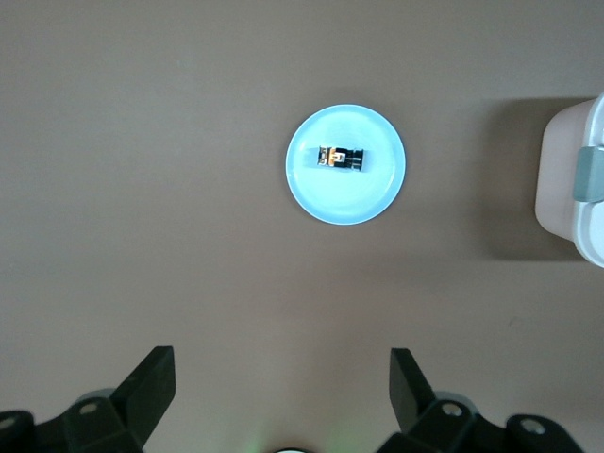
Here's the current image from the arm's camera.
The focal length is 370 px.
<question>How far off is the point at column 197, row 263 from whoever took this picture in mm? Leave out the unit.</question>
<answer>628</answer>
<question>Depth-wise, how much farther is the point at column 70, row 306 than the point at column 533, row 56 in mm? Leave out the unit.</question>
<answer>101</answer>
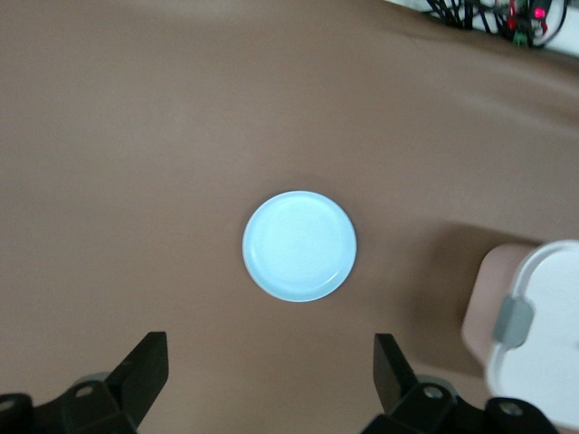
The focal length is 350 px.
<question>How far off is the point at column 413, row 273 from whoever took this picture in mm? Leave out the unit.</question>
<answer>600</answer>
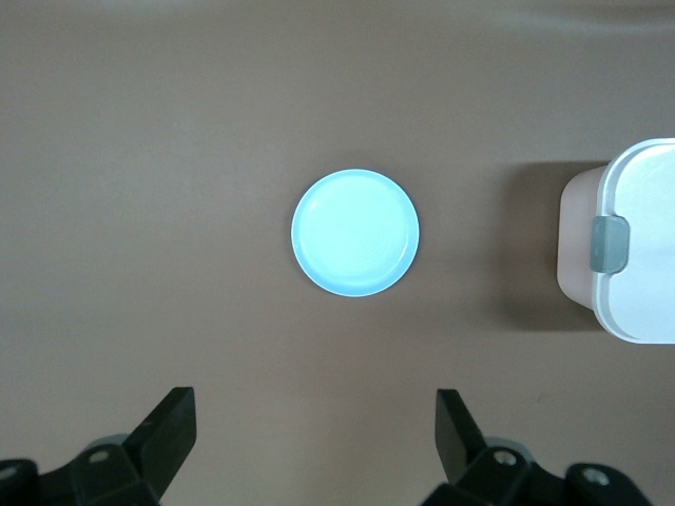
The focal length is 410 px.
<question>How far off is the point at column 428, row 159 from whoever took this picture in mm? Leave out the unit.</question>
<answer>603</answer>
